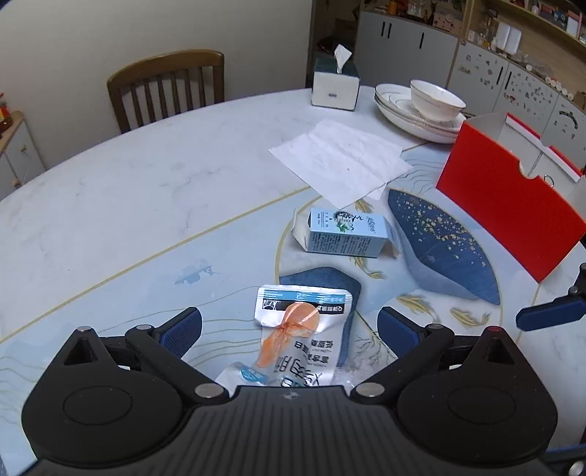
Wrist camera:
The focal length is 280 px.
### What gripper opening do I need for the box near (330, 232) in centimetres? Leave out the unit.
4.0

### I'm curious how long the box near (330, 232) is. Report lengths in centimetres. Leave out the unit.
10.0

